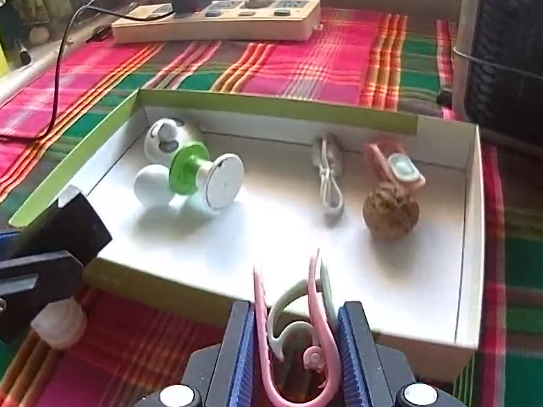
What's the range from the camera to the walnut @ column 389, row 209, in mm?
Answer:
Approximately 208mm
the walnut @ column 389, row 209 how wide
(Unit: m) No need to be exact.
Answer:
Approximately 0.03m
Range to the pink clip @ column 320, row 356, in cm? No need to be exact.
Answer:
Approximately 11cm
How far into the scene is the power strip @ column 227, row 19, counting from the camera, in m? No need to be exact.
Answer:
Approximately 0.43m
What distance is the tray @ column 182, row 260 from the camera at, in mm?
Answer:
Approximately 220mm
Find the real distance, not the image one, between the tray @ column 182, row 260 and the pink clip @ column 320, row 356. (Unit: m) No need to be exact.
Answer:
Approximately 0.13m
